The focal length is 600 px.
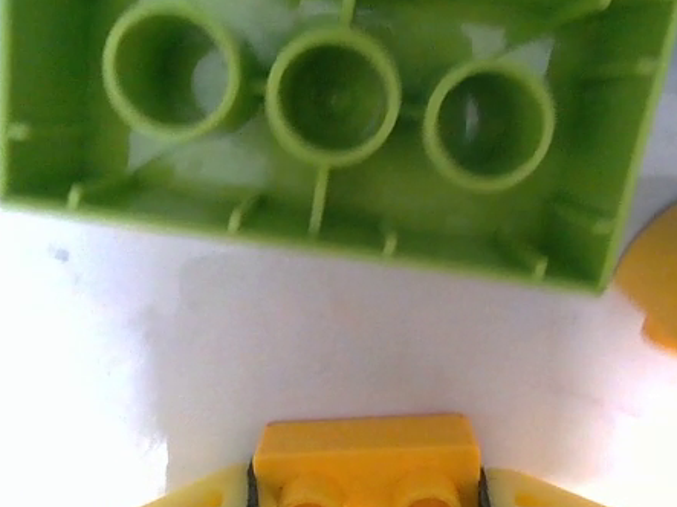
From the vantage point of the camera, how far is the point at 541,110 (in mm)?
60

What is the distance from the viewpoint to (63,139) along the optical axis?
7.1cm

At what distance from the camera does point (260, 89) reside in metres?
0.07

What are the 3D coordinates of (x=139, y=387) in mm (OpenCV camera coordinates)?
(-29, 20, 89)

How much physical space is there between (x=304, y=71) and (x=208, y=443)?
0.06 meters

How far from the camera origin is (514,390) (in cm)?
8.8

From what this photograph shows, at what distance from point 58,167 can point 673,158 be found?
78 millimetres

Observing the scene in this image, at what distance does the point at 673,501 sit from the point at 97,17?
0.358ft

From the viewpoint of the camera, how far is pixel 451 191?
0.08 metres

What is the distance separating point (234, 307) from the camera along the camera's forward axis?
3.37 inches

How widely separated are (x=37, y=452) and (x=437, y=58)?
81 mm

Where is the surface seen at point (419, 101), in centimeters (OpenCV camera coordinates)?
(1.0, -1.9, 7.7)

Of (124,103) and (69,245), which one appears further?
(69,245)

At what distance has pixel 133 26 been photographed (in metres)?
0.06

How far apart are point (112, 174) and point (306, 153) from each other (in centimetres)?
3.1

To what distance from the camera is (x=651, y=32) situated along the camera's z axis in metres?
0.06

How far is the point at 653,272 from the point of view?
0.08 meters

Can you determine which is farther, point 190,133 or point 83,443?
point 83,443

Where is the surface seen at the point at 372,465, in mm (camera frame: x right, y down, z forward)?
(5, 29, 80)

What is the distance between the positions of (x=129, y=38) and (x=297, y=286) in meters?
0.04
